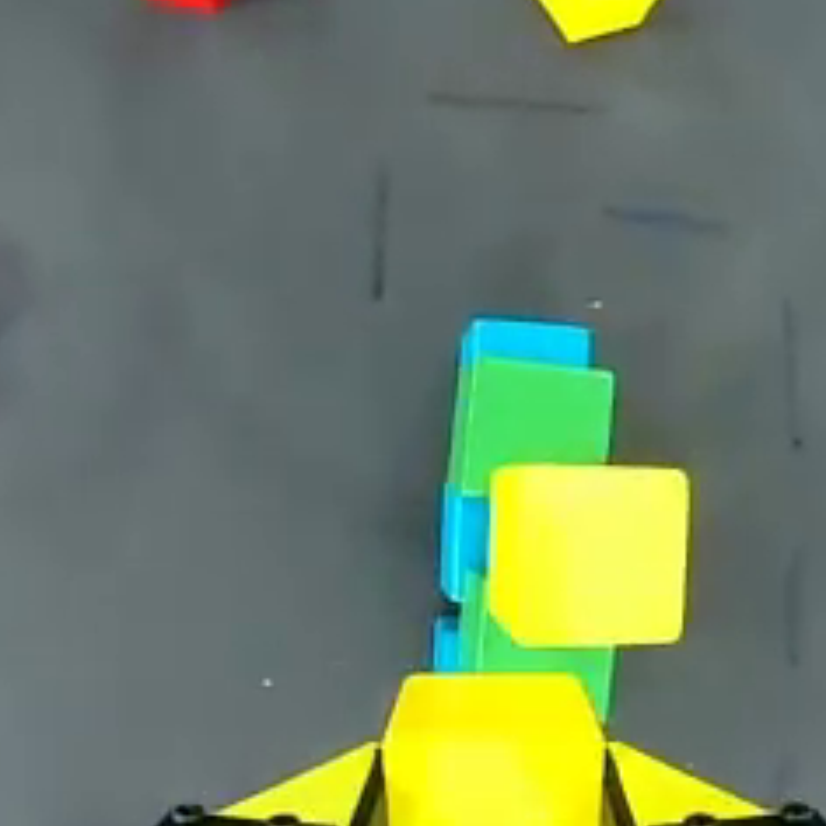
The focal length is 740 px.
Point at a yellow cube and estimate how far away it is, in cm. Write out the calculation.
Pixel: (586, 537)
Edge pixels: (588, 467), (588, 645)
Apparent span = 645 - 467 = 178 px
Actual span ~ 3.0 cm
Distance = focal length * actual span / apparent span = 740 * 3.0 / 178 = 12.5 cm
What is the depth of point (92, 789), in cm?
18.6
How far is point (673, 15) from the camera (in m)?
0.222
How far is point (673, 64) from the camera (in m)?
0.221
